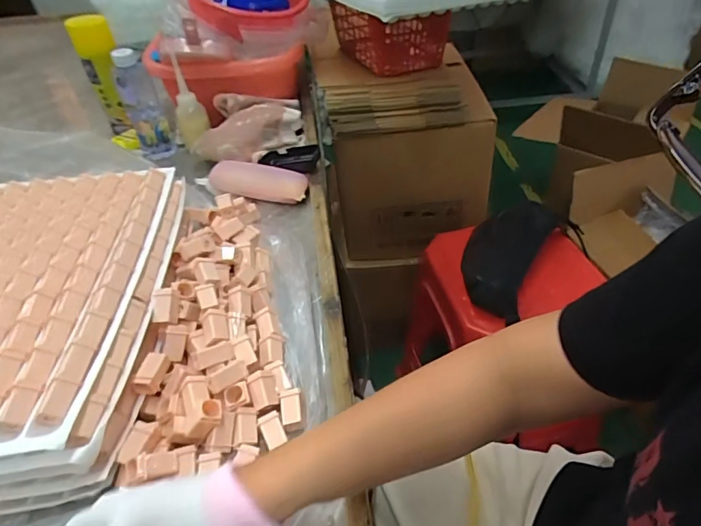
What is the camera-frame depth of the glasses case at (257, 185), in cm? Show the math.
Edge pixels: (209, 173), (307, 191)
Actual span parallel to the image plane ≈ 15.5 cm
Span in the image = sqrt((307 - 209)^2 + (191 - 173)^2) = 100 px
Focal length ≈ 470 px
Depth = focal length * actual span / span in the image = 470 * 15.5 / 100 = 72.8 cm
